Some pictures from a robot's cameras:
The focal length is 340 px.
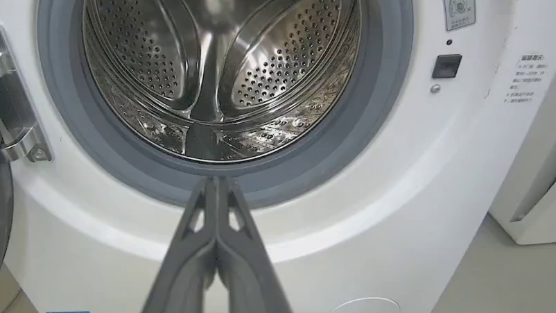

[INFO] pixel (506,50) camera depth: 32 centimeters
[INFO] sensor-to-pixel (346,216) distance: 44 centimeters
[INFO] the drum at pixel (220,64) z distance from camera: 64 centimeters
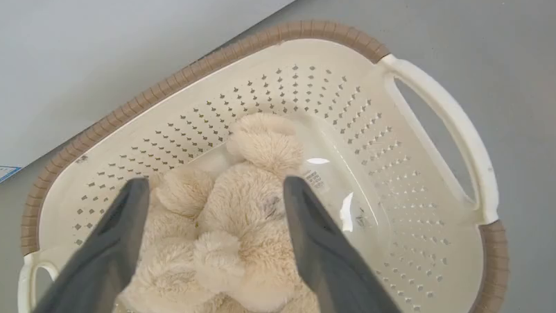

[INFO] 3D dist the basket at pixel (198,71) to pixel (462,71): 29 centimeters
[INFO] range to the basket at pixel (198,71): 24 centimeters
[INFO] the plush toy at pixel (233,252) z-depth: 23 centimeters
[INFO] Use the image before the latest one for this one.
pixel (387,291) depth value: 51 centimeters
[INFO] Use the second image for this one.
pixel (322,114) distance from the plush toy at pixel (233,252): 17 centimeters
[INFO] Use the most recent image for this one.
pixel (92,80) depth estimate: 29 centimeters
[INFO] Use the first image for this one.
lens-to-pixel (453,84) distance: 36 centimeters
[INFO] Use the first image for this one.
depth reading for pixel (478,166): 39 centimeters
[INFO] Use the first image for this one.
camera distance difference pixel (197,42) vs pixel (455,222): 17 centimeters
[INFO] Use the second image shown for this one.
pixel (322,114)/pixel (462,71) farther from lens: Pixel (462,71)
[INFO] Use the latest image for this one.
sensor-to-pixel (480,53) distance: 39 centimeters
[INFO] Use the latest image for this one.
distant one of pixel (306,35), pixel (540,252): Pixel (540,252)
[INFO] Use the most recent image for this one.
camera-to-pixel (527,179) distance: 37 centimeters
